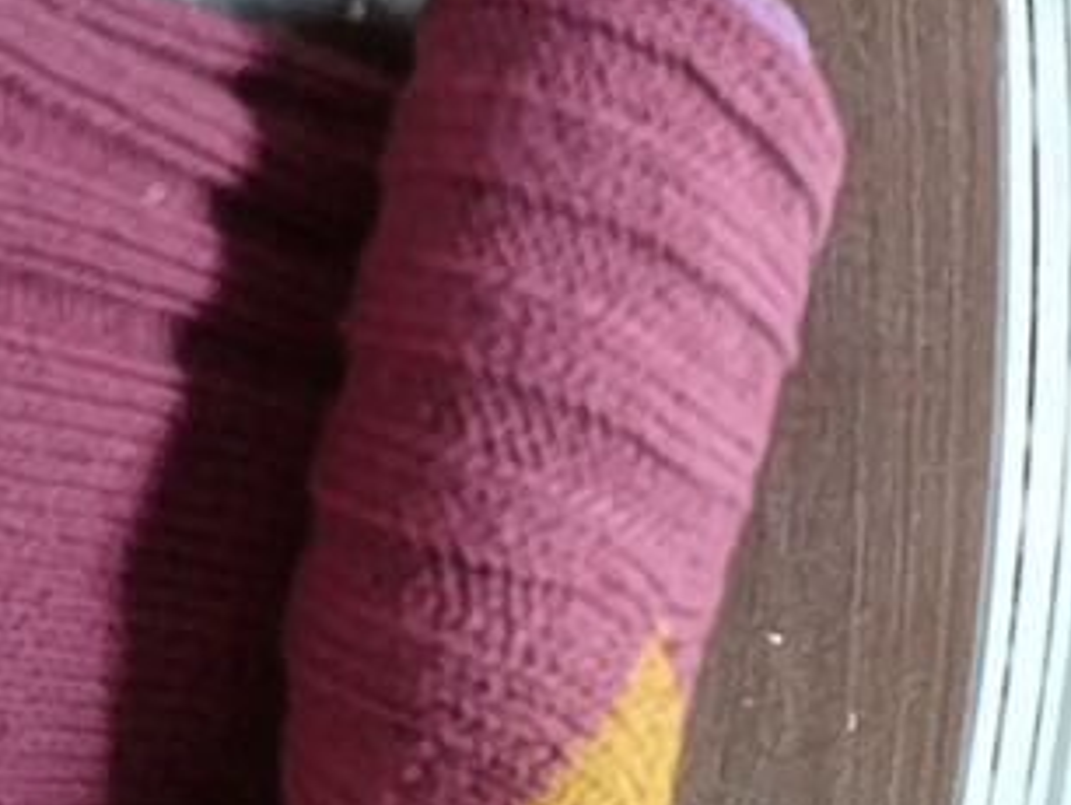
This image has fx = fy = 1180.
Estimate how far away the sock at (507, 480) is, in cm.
7.6
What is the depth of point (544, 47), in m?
0.07
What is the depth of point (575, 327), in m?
0.07
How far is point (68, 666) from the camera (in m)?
0.07
